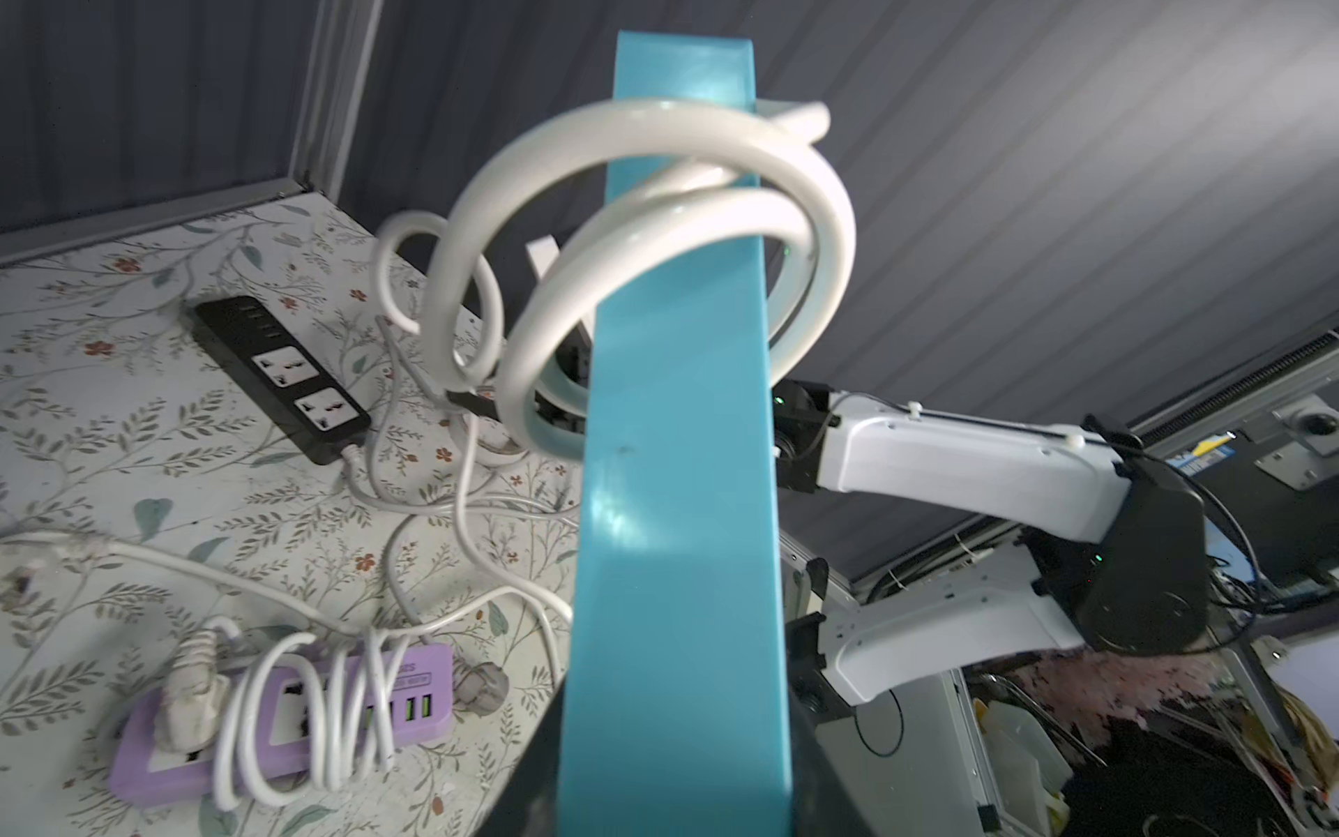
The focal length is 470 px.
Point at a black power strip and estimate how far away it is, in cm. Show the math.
Pixel: (239, 333)
Edge pixels: (208, 301), (347, 445)
Size in pixels = sqrt((347 - 208)**2 + (445 - 301)**2) = 200 px
Actual size ~ 16.3 cm
Depth = focal length * actual size / size in pixels = 470 * 16.3 / 200 = 38.3 cm
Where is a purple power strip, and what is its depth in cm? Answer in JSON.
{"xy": [155, 777], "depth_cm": 24.1}
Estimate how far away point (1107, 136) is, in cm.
45.2
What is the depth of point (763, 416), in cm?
7.9
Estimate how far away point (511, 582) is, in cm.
44.8
